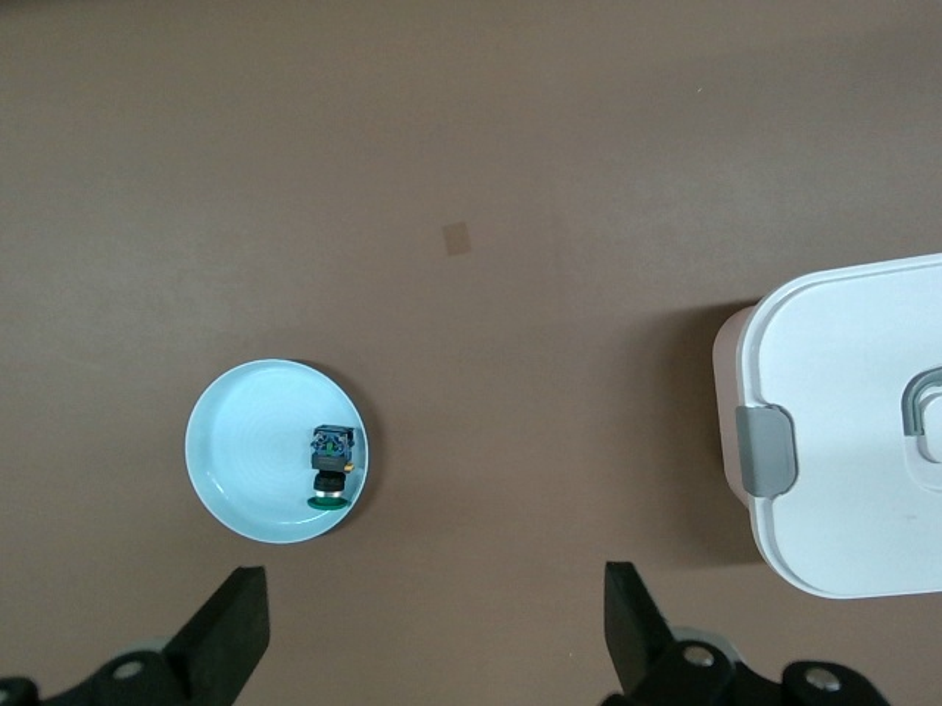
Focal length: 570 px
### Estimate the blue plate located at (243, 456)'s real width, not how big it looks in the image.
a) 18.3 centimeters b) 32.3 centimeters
a)

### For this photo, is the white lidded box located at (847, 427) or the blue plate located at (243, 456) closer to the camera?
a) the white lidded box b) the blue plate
a)

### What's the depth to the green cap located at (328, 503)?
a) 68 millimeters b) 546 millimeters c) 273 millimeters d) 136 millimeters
b)

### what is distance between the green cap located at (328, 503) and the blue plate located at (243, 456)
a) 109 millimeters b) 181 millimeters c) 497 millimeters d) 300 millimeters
a)

